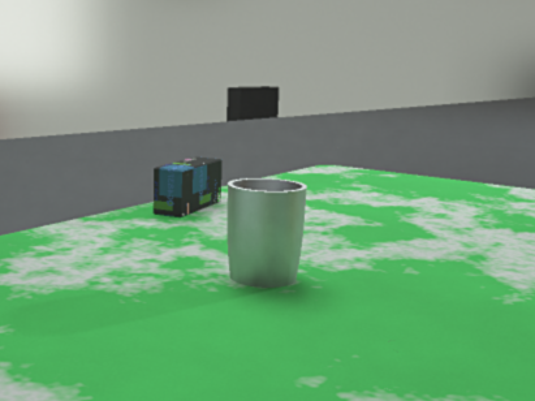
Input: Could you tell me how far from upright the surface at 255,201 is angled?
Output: 0 deg
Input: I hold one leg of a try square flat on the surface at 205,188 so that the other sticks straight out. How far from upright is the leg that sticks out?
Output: 90 deg
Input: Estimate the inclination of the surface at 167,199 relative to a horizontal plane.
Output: 90 deg
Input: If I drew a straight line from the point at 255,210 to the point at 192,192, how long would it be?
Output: 14.4 cm
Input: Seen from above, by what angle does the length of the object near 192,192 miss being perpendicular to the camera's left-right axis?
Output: 20 deg
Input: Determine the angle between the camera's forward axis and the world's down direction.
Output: 79 deg
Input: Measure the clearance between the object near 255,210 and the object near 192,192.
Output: 10.2 cm
